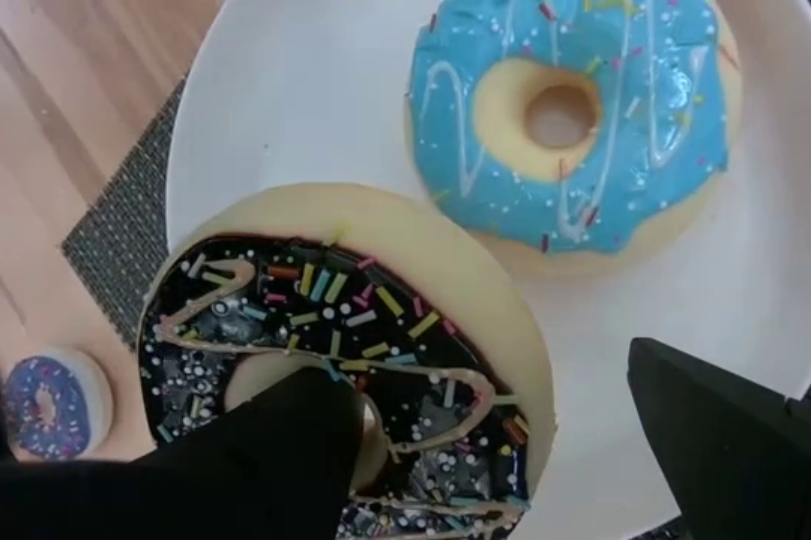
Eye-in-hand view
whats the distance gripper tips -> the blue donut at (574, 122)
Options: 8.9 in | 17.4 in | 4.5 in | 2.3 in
2.3 in

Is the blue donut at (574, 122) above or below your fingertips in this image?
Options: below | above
above

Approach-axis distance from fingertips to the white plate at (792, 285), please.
0.4 in

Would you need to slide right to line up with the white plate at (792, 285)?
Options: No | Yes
Yes

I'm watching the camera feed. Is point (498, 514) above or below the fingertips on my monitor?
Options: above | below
below

